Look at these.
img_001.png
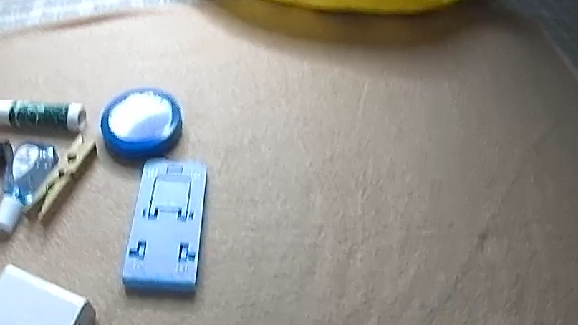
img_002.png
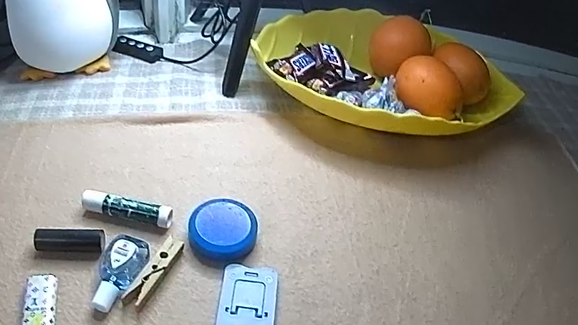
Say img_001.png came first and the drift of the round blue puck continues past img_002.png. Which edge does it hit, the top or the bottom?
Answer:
the bottom
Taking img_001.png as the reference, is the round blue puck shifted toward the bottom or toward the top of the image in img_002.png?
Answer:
toward the bottom
